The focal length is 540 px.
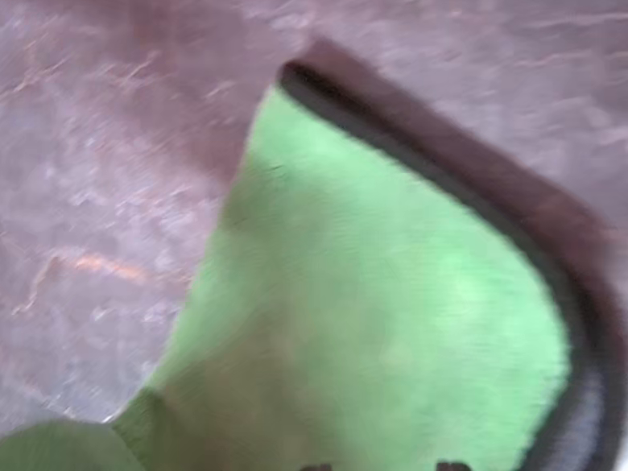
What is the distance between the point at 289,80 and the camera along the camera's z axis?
0.205 meters

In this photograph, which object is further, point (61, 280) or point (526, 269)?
point (61, 280)

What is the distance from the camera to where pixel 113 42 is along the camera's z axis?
0.277 metres

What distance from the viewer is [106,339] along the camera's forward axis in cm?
29.9

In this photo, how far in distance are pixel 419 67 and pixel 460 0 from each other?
0.024m

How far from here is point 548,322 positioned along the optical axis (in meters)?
0.151

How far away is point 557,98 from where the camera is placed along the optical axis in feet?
0.495

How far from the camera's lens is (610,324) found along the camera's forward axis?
0.486 ft

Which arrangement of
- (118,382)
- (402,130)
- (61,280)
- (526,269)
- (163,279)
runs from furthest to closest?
(61,280)
(118,382)
(163,279)
(402,130)
(526,269)

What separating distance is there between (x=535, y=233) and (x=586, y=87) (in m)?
0.043

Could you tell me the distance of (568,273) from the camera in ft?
0.504

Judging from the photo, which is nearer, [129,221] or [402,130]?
[402,130]

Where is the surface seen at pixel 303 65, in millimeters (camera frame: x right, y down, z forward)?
(-3, -61, 206)

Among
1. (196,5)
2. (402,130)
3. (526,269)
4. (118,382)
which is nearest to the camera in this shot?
(526,269)

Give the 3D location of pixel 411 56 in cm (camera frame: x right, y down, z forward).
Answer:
(3.4, -5.7, 17.8)

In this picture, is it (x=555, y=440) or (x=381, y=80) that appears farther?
(x=381, y=80)

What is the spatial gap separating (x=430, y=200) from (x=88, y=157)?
20.1 centimetres

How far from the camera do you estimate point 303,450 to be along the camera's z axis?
8.43 inches

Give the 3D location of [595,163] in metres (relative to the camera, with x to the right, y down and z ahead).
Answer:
(0.081, -0.019, 0.146)

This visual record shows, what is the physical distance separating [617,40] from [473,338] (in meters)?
0.092

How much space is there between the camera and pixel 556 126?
0.152 m

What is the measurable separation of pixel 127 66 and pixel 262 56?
0.087 meters
